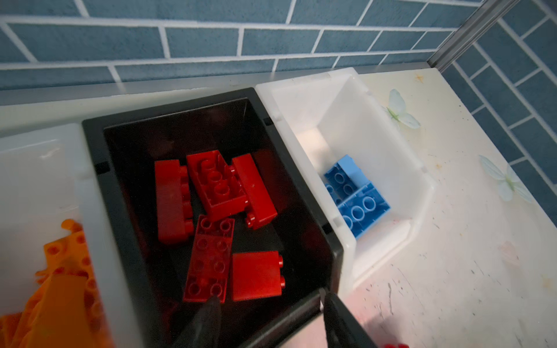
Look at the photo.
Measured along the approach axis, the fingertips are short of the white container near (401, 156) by twelve centimetres.
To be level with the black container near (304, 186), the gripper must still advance seven centimetres.
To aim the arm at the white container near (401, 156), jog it thirteen centimetres to the right and three centimetres up.
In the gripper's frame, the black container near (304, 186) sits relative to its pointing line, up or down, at two centimetres up.
